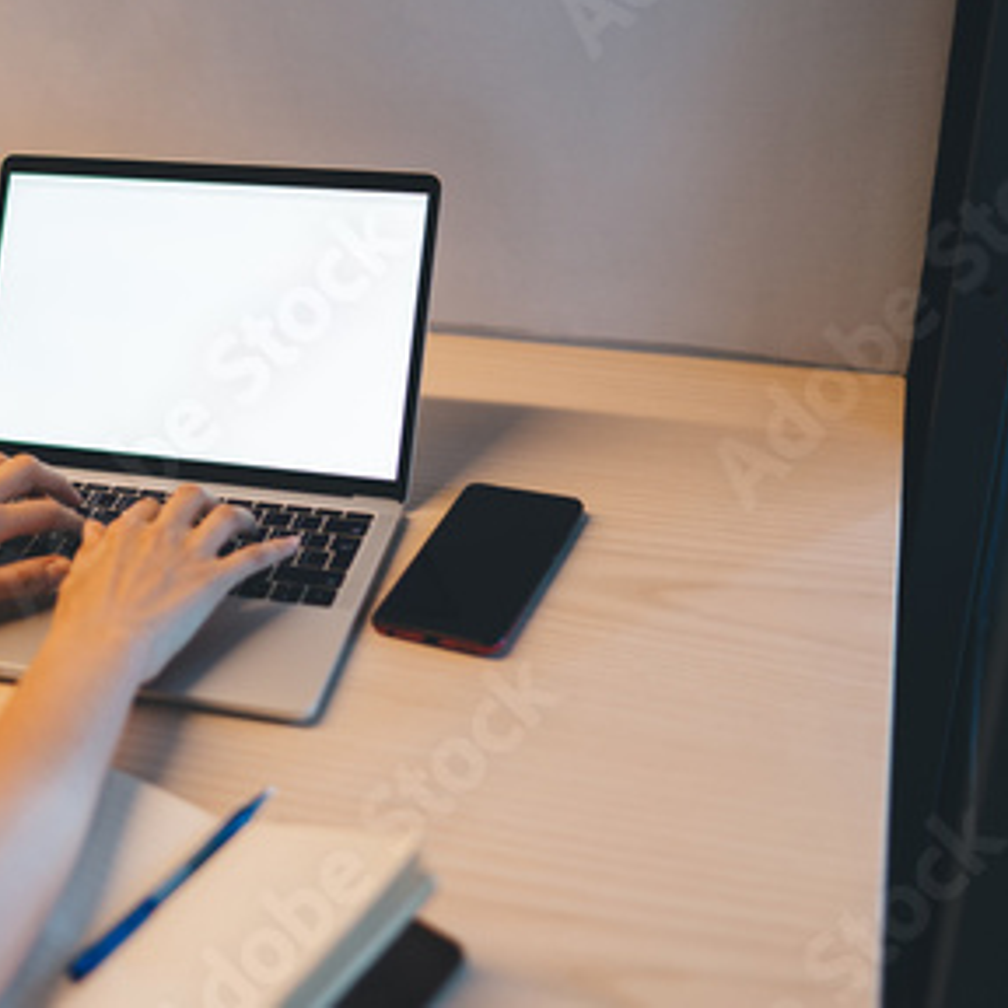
1. Between the black smartphone seen at (x=481, y=568) and the pen seen at (x=162, y=890), what's closest to the camera?
pen
2. Between the laptop keyboard seen at (x=271, y=523) and the spot at pixel (x=582, y=176), what's closest to the camera?
laptop keyboard seen at (x=271, y=523)
3. Between the spot at pixel (x=141, y=610) and the laptop seen at (x=201, y=397), what's closest to the camera?
spot at pixel (x=141, y=610)
4. Between the spot at pixel (x=750, y=271) and the spot at pixel (x=47, y=838), what's closest to the camera?
spot at pixel (x=47, y=838)
5. Between the laptop seen at (x=201, y=397) and the pen seen at (x=162, y=890), how far is it? Measure in meters. Round it.
0.5
6. Please compute the straight-line distance between the black smartphone seen at (x=481, y=568) and the spot at pixel (x=750, y=271). Measure in meters. Round it.
0.4
7. What's the straight distance from the laptop keyboard seen at (x=271, y=523) over to the spot at pixel (x=141, y=610)? Measure in meters. Round it.
0.2
